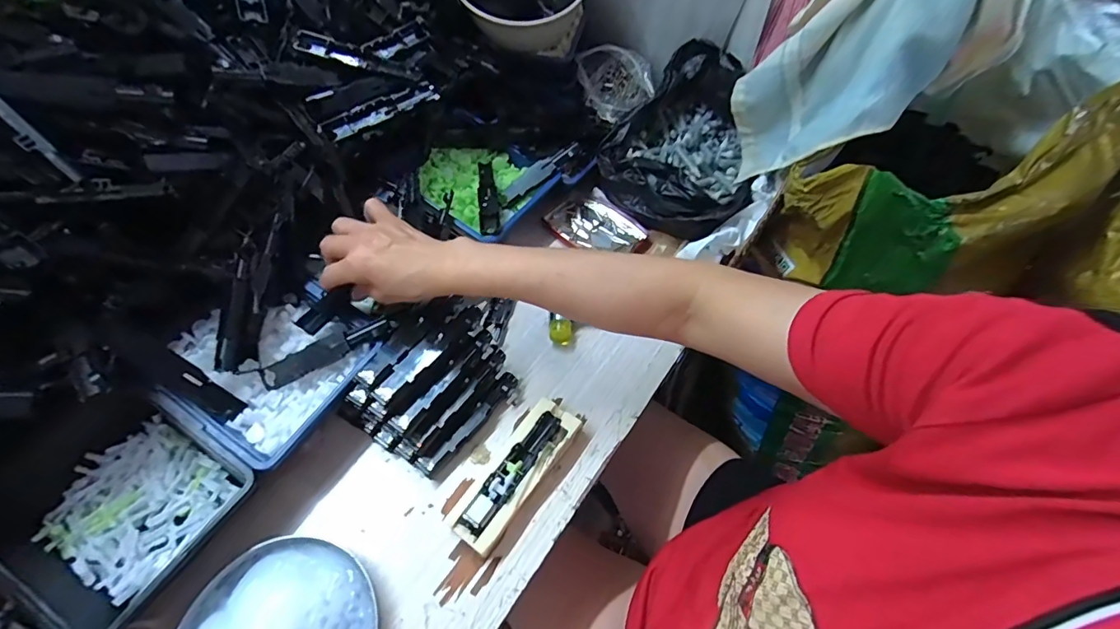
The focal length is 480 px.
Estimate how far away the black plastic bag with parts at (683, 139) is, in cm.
60.2
